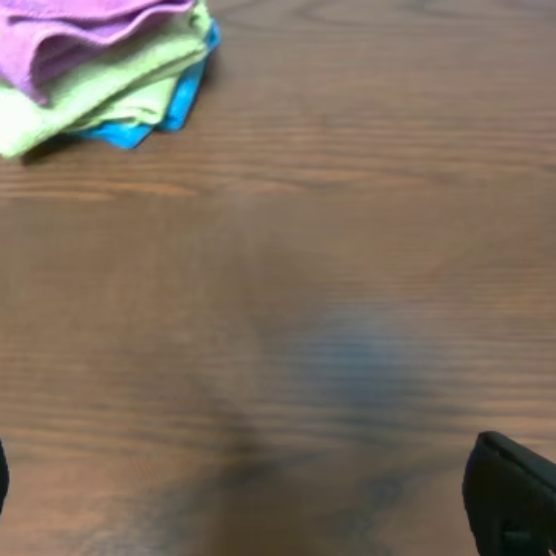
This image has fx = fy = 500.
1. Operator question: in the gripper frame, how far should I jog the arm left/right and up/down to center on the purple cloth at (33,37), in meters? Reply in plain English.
Aligning the claw with the purple cloth at (33,37) in the tool frame takes 0.119 meters left and 0.071 meters up.
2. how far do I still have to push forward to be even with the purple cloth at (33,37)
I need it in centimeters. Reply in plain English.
The forward distance from the fingertips along the gripper's pointing direction to the purple cloth at (33,37) is 26.3 centimeters.
